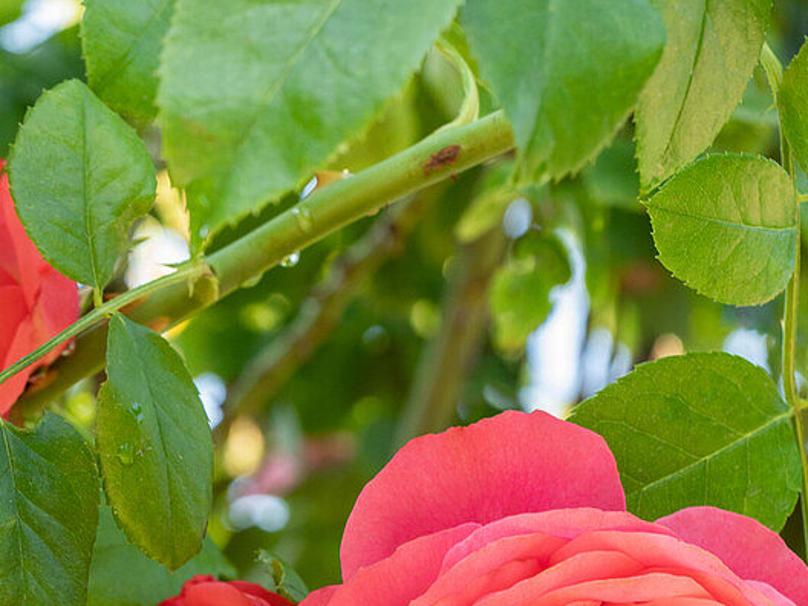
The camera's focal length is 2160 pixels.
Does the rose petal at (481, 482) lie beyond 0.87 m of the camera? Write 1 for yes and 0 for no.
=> 0
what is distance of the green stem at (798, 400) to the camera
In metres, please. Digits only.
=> 0.384
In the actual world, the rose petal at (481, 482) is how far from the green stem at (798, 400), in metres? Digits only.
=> 0.068
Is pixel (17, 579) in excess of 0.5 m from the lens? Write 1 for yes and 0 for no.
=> 0
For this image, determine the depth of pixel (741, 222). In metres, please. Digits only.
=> 0.361
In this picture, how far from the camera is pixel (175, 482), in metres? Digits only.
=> 0.366
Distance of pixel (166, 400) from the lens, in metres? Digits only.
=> 0.368
